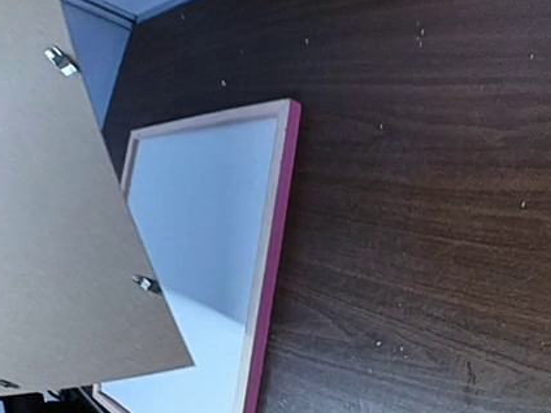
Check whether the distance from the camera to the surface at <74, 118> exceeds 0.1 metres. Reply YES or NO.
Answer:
YES
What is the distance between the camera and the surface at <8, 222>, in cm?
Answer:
Around 27.0 centimetres
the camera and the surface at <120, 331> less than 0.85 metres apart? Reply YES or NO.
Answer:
YES
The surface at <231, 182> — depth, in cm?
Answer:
Around 50.3 centimetres
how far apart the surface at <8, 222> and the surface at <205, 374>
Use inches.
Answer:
Around 11.4 inches
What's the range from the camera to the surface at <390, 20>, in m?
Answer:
Around 0.401 metres
